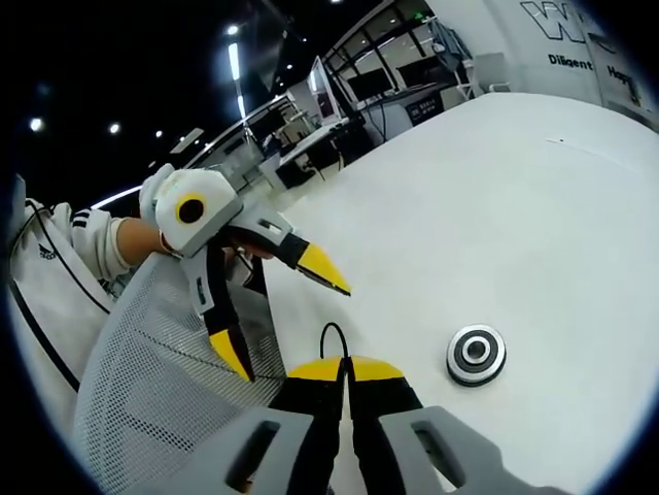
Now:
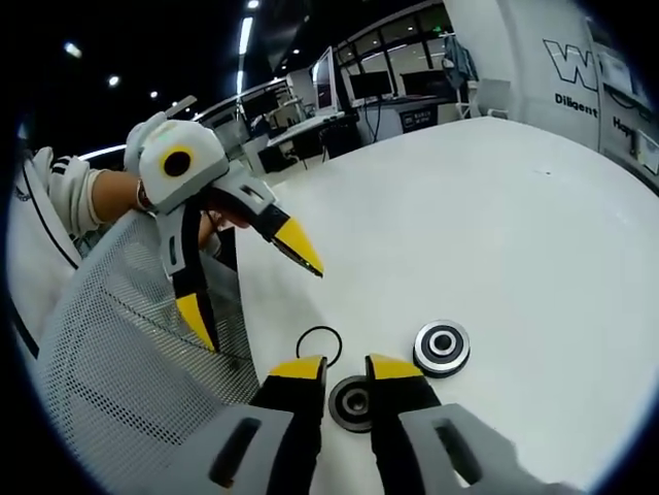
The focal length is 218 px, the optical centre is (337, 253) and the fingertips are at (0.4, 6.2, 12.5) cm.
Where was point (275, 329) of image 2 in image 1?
[311, 346]
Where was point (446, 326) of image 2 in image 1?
[479, 331]
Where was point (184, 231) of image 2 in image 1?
[210, 269]
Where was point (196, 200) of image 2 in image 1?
[216, 239]
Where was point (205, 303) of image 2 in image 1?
[237, 338]
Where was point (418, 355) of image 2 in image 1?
[452, 365]
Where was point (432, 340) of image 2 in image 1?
[466, 348]
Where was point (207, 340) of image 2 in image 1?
[239, 370]
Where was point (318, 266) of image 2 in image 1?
[345, 286]
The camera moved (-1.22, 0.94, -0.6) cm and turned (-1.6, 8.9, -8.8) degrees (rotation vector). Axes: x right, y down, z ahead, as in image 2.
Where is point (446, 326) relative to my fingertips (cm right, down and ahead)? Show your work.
Match in image 1: (479, 331)
Lens distortion: too large to triangulate
Depth ≈ 14.1 cm
Right of the camera ≈ 8.0 cm
Down from the camera ≈ 5.4 cm
Offset = (right, down, depth) - fingertips = (8.0, 5.4, 14.1) - (0.4, 6.2, 12.5) = (7.6, -0.8, 1.6) cm
Would the fingertips close on that exact spot? no
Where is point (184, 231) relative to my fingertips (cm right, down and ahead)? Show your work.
Match in image 1: (210, 269)
Lens distortion: too large to triangulate
Depth ≈ 15.4 cm
Right of the camera ≈ -13.2 cm
Down from the camera ≈ -1.9 cm
Offset = (right, down, depth) - fingertips = (-13.2, -1.9, 15.4) - (0.4, 6.2, 12.5) = (-13.6, -8.1, 2.9) cm
Would the fingertips close on that exact spot? no
